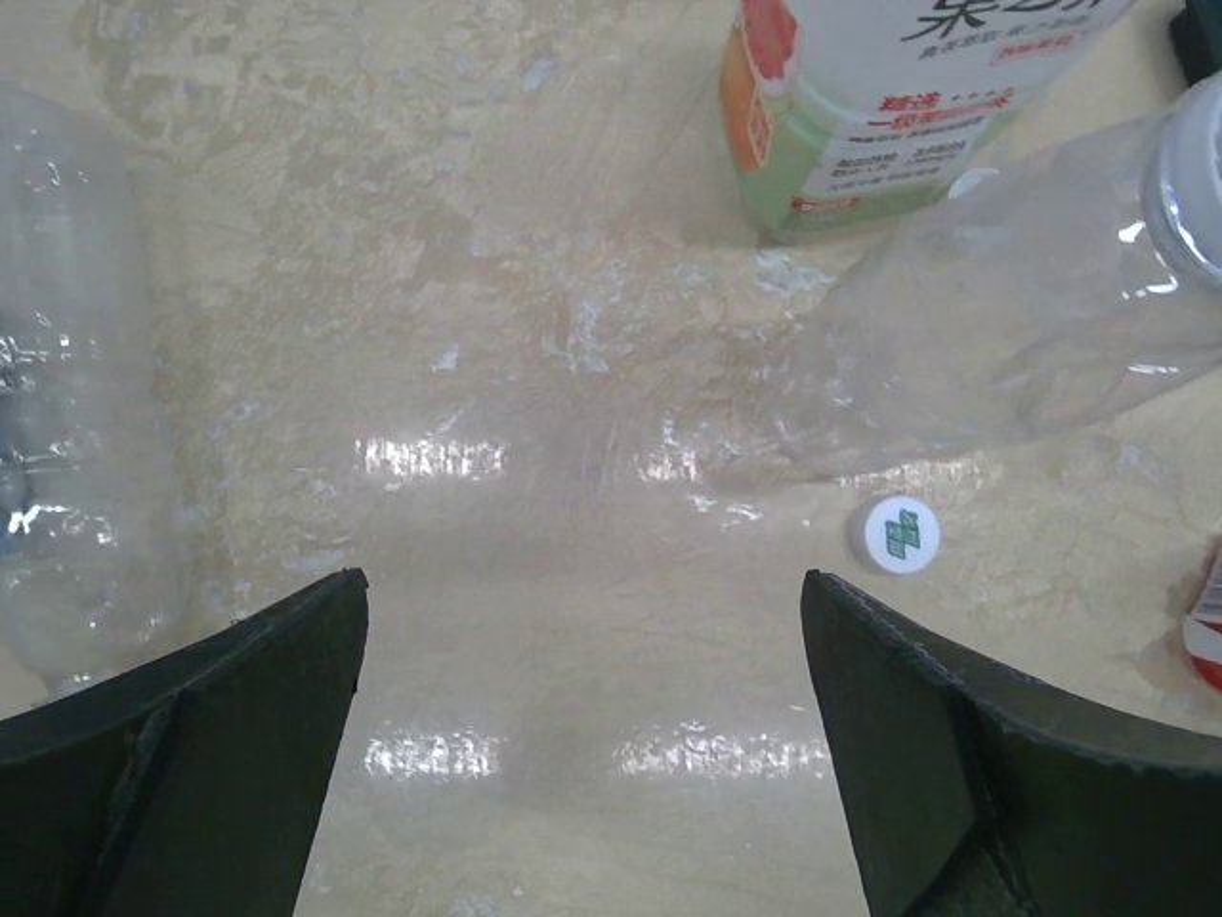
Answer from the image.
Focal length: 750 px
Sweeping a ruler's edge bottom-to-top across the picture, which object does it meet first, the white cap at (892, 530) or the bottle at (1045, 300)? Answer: the white cap
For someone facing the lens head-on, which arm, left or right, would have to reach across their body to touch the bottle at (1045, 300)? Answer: right
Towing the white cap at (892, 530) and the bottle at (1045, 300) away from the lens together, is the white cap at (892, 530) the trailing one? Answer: no
